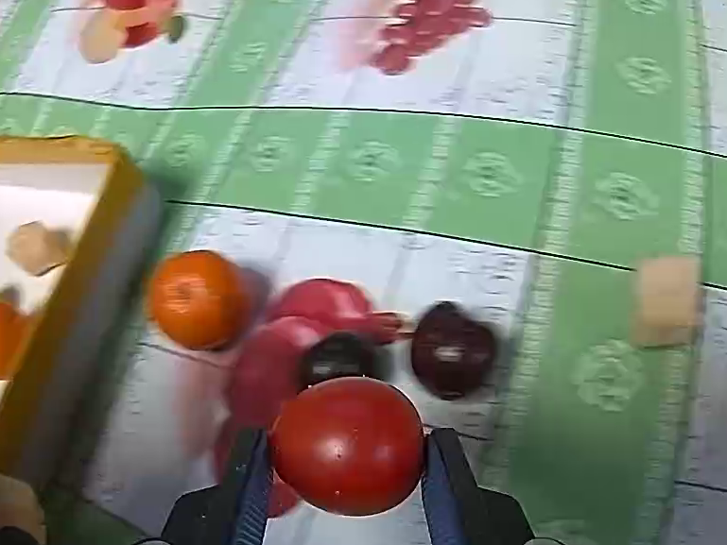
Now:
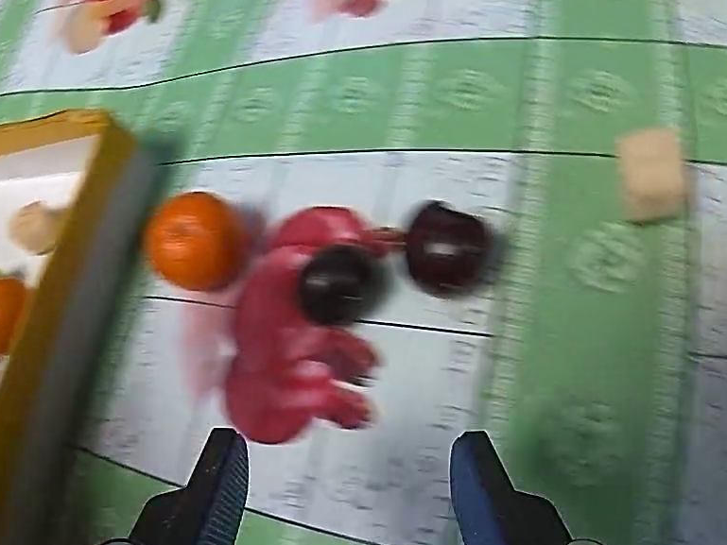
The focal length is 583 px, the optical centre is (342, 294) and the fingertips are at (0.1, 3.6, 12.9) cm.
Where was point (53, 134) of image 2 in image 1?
[60, 156]
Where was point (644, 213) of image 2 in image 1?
[652, 339]
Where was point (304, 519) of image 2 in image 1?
out of view
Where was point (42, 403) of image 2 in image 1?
[30, 442]
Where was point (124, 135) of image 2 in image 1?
[133, 167]
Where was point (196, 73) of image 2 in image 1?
[212, 106]
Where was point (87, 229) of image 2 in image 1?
[88, 270]
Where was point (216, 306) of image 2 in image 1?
[213, 366]
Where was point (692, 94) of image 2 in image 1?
[712, 211]
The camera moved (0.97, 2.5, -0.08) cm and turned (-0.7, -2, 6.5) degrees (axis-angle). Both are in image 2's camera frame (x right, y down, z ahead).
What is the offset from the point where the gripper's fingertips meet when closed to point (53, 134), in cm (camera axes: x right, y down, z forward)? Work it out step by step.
Match in image 1: (60, 156)
Lens distortion: too large to triangulate
Estimated depth ≈ 25.1 cm
Right of the camera ≈ -14.1 cm
Down from the camera ≈ -7.8 cm
From the fingertips = (right, down, depth) - fingertips = (-14.1, -7.8, 25.1) - (0.1, 3.6, 12.9) = (-14.2, -11.4, 12.2) cm
Would the fingertips close on that exact spot? no
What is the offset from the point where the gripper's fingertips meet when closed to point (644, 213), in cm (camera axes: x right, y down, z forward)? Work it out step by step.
Match in image 1: (652, 339)
Lens distortion: too large to triangulate
Estimated depth ≈ 15.6 cm
Right of the camera ≈ 9.0 cm
Down from the camera ≈ -2.4 cm
From the fingertips = (right, down, depth) - fingertips = (9.0, -2.4, 15.6) - (0.1, 3.6, 12.9) = (8.9, -6.0, 2.7) cm
Would the fingertips close on that exact spot? no
